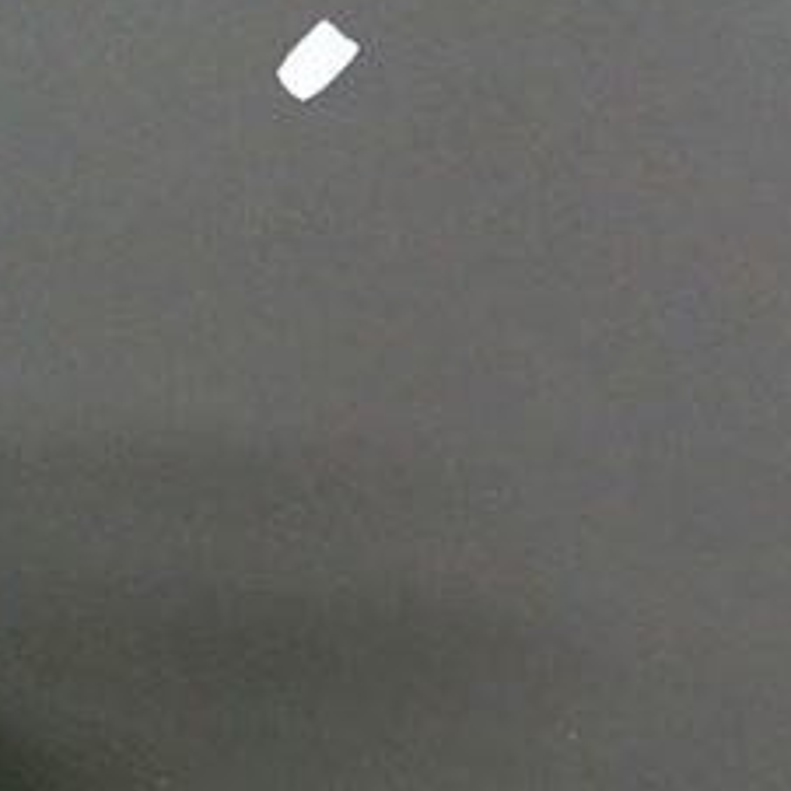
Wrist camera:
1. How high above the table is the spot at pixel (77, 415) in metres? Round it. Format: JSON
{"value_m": 0.00}
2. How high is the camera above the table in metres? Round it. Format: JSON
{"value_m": 0.52}
